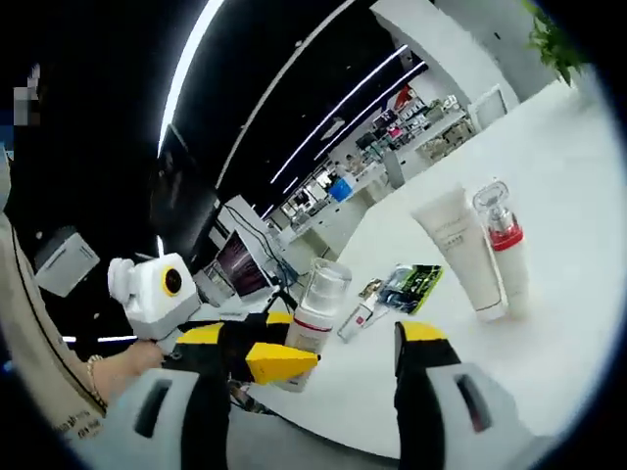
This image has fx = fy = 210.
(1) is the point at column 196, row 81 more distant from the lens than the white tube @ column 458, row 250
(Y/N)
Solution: Y
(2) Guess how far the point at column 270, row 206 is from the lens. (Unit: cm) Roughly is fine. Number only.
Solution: 560
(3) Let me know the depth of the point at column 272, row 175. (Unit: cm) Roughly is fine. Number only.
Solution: 536
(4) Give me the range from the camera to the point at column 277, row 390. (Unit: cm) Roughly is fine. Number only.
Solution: 38
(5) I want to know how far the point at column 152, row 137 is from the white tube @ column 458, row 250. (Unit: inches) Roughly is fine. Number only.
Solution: 104
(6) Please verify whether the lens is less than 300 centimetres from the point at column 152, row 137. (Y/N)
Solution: Y
